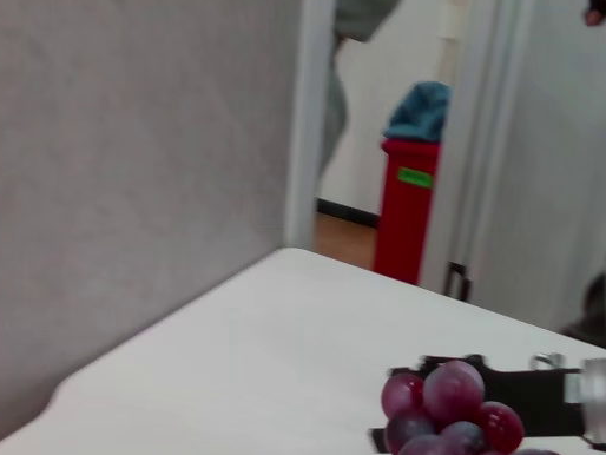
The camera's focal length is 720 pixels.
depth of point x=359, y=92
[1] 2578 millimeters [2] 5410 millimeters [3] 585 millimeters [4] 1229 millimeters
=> 1
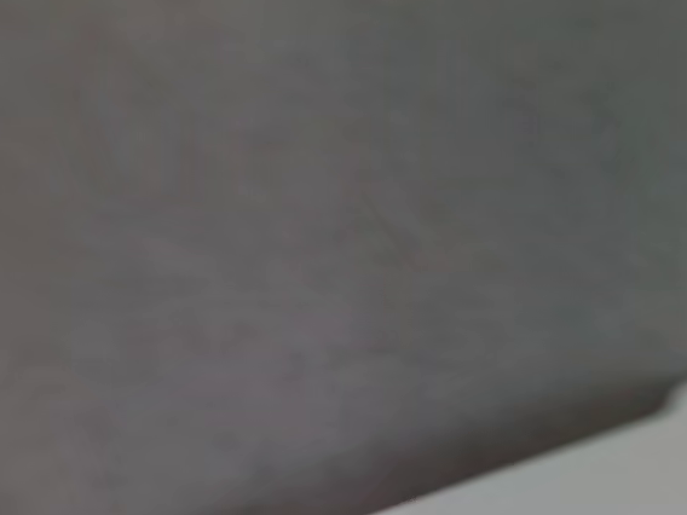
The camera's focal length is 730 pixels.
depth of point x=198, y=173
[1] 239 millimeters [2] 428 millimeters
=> 2
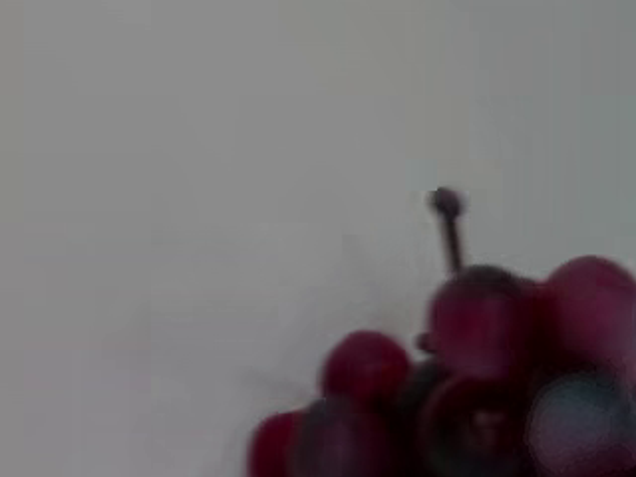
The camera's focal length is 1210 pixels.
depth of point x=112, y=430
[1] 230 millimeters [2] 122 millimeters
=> 1
